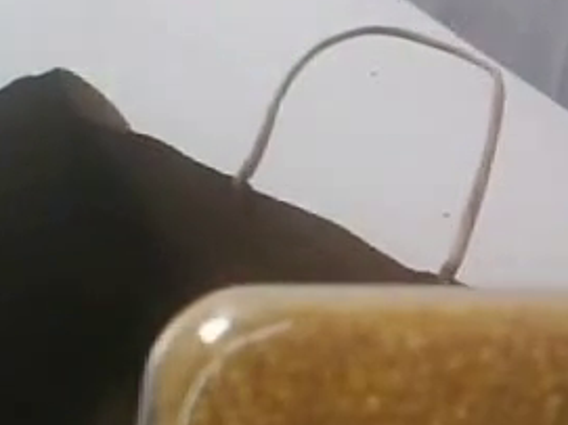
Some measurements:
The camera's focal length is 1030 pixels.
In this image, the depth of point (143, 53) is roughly 74.1 cm.
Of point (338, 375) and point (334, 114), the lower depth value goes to point (338, 375).
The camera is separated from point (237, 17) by 76.8 cm.
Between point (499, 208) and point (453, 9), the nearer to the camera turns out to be point (499, 208).
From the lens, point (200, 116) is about 70.4 cm away.
